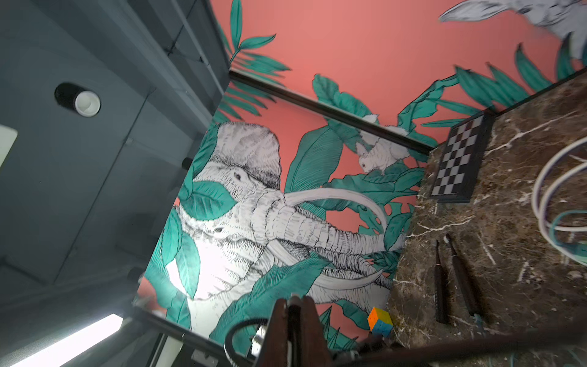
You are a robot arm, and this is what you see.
Which sits in front relative to the camera, the spot at pixel 376,34 or the spot at pixel 254,180? Answer: the spot at pixel 376,34
Tell me which of the spot at pixel 386,241 and the spot at pixel 439,304 is more distant from the lens. Answer: the spot at pixel 386,241
Quick one: depth of the spot at pixel 293,240? Roughly is fine. Answer: roughly 85 centimeters
From the camera's point of view, is the spot at pixel 525,230 more than 90 centimeters away? Reply YES or NO. Answer: NO
distance from the spot at pixel 386,241 to the spot at pixel 376,34? Roughly is fine. Answer: roughly 68 centimeters
